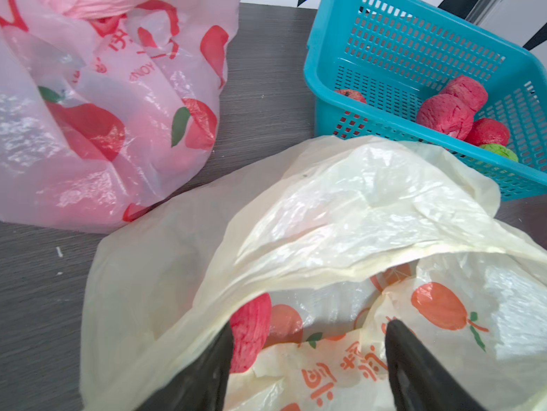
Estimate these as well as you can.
> In the approach direction, what's the distance between the fingertips and the basket seen at (398, 47), in cm? Reply in plain English.
I'd say 39.6 centimetres.
> The yellow plastic bag seen at (345, 203): how far in front of the fingers, along the direction the hand points, in cm? Reply in plain English.
Roughly 4.2 centimetres ahead of the tips.
> Must the end effector translate rightward to align with the yellow plastic bag seen at (345, 203)? Reply YES or NO.
YES.
> Left or right of the gripper: the basket seen at (398, 47)? Reply in plain English.
My answer: right.
